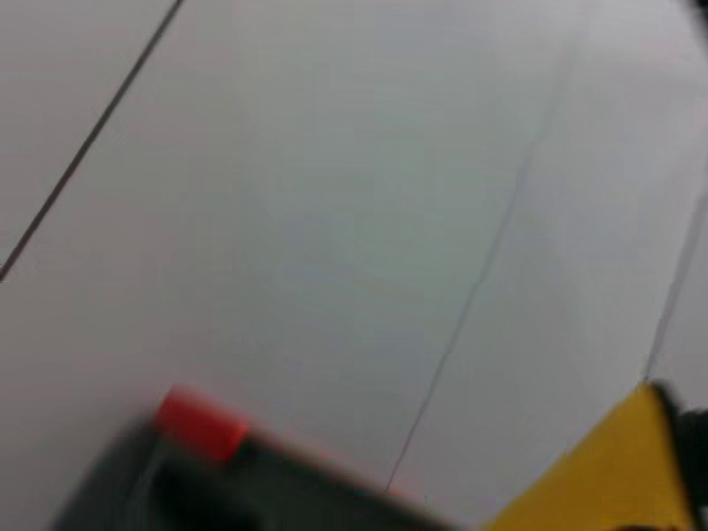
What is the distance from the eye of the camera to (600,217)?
86.4 cm

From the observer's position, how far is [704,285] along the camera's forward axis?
38.30 inches

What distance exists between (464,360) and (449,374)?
0.083 feet

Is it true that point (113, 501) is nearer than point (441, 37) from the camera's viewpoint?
Yes

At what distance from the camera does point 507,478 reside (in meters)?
0.747

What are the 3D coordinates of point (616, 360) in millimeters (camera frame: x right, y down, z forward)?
(358, 122, 902)

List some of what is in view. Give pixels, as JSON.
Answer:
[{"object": "towel", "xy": [613, 476]}]

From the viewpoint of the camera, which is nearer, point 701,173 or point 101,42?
point 101,42

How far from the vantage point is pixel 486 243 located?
2.338 feet

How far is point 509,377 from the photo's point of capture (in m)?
0.749

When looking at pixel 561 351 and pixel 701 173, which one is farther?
pixel 701 173

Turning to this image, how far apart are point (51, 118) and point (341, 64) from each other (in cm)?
24.2

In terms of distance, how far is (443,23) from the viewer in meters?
0.645

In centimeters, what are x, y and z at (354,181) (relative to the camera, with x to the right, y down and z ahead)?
(0.7, -7.5, 58.4)

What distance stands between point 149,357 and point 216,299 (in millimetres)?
64

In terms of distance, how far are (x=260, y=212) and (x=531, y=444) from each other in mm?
450

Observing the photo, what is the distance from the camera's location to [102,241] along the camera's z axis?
0.441 metres

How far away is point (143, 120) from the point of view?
0.455 metres
